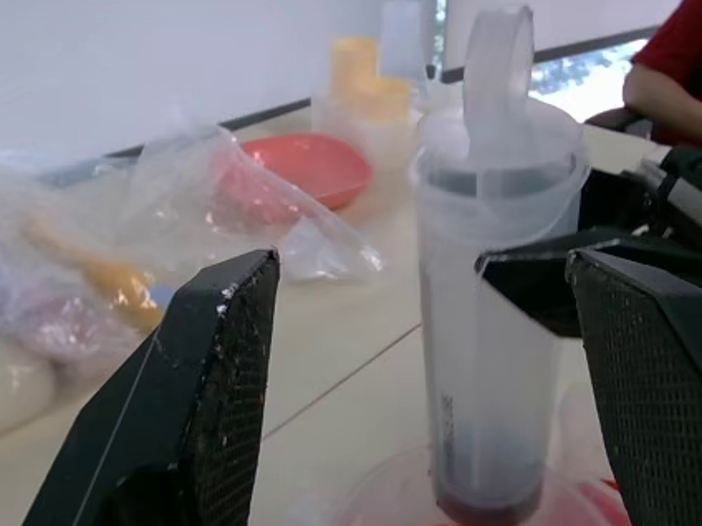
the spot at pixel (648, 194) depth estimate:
18.9 centimeters
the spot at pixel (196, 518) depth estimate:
6.4 centimeters
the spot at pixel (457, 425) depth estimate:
19.9 centimeters
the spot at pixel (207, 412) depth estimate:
6.7 centimeters
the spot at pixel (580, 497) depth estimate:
21.7 centimeters
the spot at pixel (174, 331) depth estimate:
7.3 centimeters
